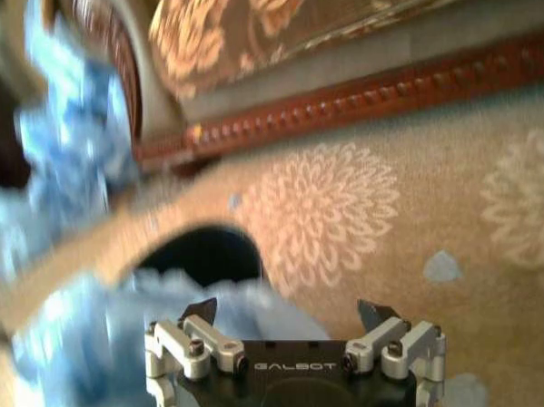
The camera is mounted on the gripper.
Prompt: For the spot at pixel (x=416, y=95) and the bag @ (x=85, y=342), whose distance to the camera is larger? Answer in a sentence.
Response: Given the spot at pixel (x=416, y=95) and the bag @ (x=85, y=342), the farther one from the lens is the spot at pixel (x=416, y=95).

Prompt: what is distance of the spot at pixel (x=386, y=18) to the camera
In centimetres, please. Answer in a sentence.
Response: Relative to the camera, the spot at pixel (x=386, y=18) sits at a depth of 60.0 centimetres.

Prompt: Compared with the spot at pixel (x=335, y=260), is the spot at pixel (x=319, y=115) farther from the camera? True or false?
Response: True

